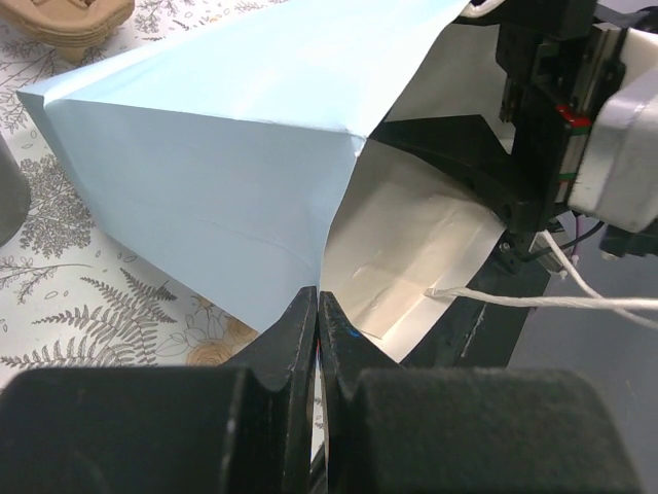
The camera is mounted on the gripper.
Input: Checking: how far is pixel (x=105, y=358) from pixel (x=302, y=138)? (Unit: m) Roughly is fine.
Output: I get 0.26 meters.
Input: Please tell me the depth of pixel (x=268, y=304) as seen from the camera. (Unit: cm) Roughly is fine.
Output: Roughly 17 centimeters.
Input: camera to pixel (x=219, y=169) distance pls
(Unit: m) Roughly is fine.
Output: 0.15 meters.
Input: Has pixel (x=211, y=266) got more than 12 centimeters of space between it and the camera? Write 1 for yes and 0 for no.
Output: 1
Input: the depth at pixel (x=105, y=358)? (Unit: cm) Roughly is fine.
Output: Depth: 30 centimeters.
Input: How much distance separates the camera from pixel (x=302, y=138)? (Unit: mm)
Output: Its depth is about 122 millimeters.
